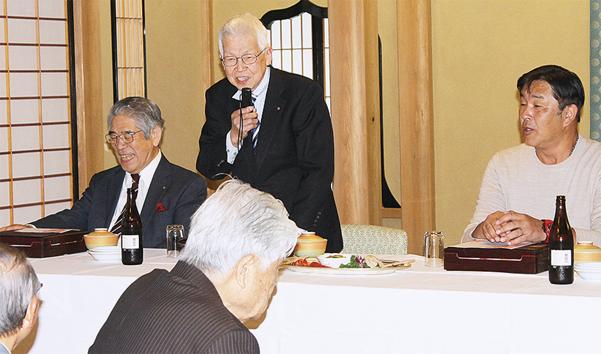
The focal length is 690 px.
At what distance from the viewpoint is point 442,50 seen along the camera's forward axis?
212 inches

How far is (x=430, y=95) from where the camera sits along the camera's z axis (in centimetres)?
529

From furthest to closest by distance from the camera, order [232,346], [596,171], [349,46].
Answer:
[349,46]
[596,171]
[232,346]

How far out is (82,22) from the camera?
4773mm

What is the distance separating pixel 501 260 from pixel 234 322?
1.11 metres

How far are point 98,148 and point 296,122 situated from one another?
2409mm

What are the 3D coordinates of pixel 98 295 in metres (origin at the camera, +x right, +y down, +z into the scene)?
(-0.64, 0.37, 2.19)

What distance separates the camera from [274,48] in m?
6.22

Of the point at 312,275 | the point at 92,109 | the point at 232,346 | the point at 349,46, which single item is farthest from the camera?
the point at 92,109

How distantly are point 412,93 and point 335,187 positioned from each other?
1.43 metres

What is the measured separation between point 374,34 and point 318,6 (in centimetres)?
187

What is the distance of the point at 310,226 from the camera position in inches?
111

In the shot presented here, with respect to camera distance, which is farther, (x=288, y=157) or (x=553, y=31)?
(x=553, y=31)

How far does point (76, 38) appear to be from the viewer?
4.77 metres

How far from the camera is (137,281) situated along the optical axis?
142 cm

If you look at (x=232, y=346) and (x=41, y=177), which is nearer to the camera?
(x=232, y=346)

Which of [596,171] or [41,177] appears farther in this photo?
[41,177]

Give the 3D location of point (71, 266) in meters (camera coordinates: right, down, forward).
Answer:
(-0.80, 0.31, 2.43)

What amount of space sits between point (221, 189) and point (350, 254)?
3.07ft

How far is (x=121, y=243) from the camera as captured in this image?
2.47 meters

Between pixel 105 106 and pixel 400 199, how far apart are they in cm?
246

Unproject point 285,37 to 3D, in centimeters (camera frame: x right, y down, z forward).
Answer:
(-14, -124, 614)

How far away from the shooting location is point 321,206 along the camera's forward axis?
2.84 metres
